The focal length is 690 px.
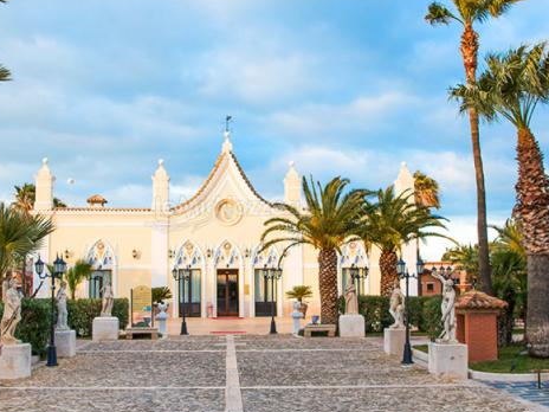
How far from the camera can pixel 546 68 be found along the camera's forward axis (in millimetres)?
17504

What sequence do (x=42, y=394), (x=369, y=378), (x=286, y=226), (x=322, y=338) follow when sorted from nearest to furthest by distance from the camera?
1. (x=42, y=394)
2. (x=369, y=378)
3. (x=322, y=338)
4. (x=286, y=226)

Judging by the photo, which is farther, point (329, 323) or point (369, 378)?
point (329, 323)

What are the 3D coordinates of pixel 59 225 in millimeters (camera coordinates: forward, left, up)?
(40196, 12732, -1159)

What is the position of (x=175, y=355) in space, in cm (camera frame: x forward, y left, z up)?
(1979, 286, -433)

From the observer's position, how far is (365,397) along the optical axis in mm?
12344

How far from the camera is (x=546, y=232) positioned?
17.4 meters

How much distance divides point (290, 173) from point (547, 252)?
26286mm

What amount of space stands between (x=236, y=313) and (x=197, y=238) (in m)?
5.03

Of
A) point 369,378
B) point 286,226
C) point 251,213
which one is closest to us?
point 369,378

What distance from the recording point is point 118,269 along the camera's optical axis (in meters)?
40.3

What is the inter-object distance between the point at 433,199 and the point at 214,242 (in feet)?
70.8

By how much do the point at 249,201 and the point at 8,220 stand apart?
24.4 m

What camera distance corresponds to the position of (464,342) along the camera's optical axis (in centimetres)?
1769

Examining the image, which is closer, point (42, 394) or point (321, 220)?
point (42, 394)

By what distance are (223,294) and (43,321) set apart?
77.1 feet

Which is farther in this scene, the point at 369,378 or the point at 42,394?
the point at 369,378

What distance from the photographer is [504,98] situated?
1787 cm

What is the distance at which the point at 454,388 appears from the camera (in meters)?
13.4

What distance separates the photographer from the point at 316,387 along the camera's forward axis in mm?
13442

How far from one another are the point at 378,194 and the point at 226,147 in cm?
1568

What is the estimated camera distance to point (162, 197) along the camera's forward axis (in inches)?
1637

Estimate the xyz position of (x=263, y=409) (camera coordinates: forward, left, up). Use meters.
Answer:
(11.03, 0.18, -3.24)
